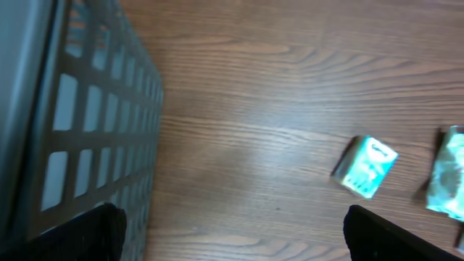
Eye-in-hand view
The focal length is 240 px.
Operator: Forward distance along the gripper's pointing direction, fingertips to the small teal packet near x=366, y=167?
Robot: 186 mm.
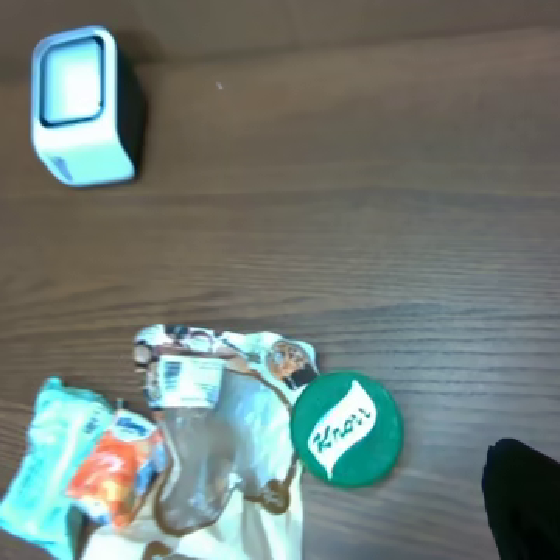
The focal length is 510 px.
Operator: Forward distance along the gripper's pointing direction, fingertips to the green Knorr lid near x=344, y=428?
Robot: 157 mm.
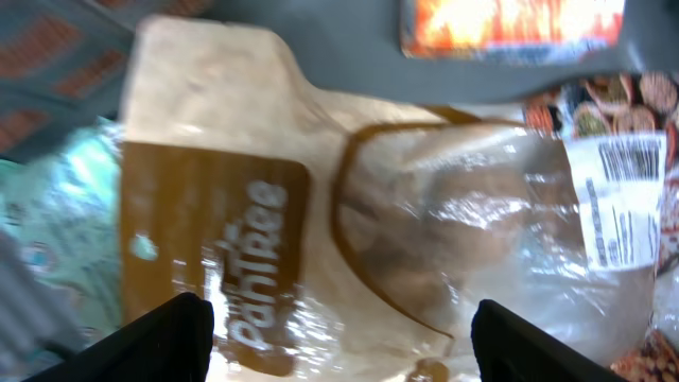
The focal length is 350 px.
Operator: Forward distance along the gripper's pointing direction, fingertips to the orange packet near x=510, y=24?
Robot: 66 mm.
